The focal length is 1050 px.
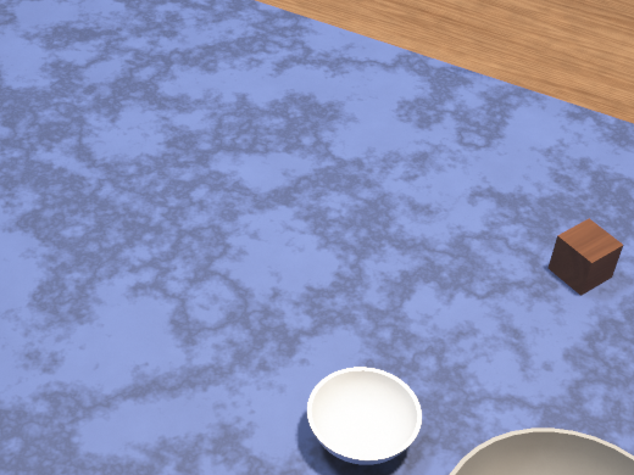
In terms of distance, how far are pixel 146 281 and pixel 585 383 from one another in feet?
1.146

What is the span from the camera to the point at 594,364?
80.0cm

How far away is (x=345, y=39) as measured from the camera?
1108 mm

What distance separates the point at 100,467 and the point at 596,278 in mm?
417

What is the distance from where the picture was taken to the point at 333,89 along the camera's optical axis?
1.042 metres

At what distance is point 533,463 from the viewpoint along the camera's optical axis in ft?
2.273

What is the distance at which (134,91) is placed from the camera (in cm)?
102.0

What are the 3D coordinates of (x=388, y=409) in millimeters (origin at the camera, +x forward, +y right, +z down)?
(748, 51, 123)

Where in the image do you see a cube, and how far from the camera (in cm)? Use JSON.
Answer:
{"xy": [585, 256], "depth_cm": 83.2}

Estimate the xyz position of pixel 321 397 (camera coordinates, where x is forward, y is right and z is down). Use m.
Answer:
(0.738, 0.003, 0.113)

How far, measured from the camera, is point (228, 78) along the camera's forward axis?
1045 mm

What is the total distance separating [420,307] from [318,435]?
0.170 metres

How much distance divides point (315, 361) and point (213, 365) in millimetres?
75

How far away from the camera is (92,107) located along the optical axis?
0.998m

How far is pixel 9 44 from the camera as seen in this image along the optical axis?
106.6 cm

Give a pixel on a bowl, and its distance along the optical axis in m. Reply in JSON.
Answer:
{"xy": [363, 415], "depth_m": 0.748}
